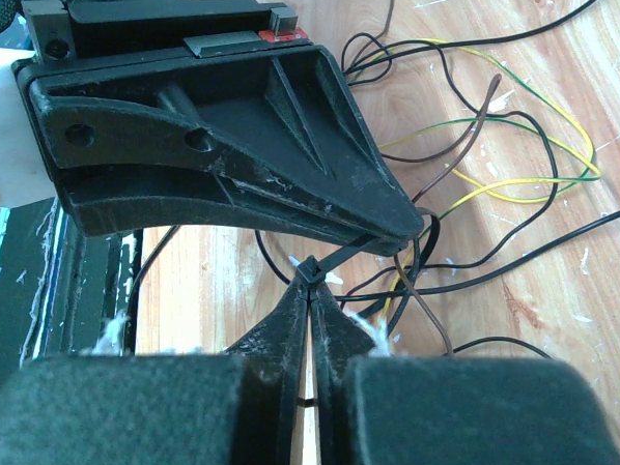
What's the distance to the surface at (452, 57) from the camera position?
Maybe 243 millimetres.
What's the distance to the surface at (254, 353) from the camera position?
Maybe 79 millimetres.
What's the distance to the surface at (173, 171) from the camera position?
Maybe 138 millimetres.
What's the distance to the surface at (431, 283) from the camera position?
Maybe 196 millimetres.
What's the distance to the surface at (488, 123) from the camera position?
Maybe 219 millimetres.
